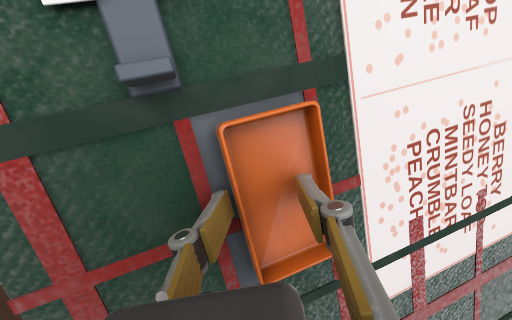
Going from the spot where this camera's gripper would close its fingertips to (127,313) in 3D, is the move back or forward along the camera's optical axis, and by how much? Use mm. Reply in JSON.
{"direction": "back", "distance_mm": 136}

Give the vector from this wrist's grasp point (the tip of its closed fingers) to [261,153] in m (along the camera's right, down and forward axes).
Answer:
(0.000, -0.040, 0.013)

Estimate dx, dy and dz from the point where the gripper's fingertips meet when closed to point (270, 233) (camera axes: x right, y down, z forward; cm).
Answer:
(0.8, 3.1, 3.0)

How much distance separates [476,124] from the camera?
0.257 m

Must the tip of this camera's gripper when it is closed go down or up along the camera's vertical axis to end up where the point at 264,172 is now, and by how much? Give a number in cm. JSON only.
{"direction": "up", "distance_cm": 2.4}

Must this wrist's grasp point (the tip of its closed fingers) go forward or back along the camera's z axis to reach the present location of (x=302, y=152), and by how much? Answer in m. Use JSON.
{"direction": "forward", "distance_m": 0.024}

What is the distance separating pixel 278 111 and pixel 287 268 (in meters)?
0.137

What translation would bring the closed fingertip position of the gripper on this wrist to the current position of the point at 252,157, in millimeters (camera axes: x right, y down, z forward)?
(-8, -37, 12)

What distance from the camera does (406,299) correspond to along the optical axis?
284 millimetres

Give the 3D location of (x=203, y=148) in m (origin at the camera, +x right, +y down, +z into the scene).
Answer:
(-0.042, -0.009, 0.176)

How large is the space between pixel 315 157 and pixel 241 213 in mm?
80

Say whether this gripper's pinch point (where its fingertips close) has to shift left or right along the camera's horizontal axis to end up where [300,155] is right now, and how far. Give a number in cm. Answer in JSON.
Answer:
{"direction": "right", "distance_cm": 3.4}

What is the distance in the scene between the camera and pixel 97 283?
6.69 inches

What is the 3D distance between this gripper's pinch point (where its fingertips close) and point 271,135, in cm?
5.7

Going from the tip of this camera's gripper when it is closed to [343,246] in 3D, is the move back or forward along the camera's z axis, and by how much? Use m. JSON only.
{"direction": "back", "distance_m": 0.078}

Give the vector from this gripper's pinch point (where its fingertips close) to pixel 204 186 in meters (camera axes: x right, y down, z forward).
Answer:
(-0.047, -0.013, 0.011)

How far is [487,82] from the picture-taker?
249 mm

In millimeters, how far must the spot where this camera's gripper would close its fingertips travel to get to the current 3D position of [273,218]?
34

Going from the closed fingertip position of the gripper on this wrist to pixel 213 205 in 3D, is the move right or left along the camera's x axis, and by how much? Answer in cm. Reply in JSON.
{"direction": "left", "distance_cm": 3.5}

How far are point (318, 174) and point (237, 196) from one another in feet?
0.257
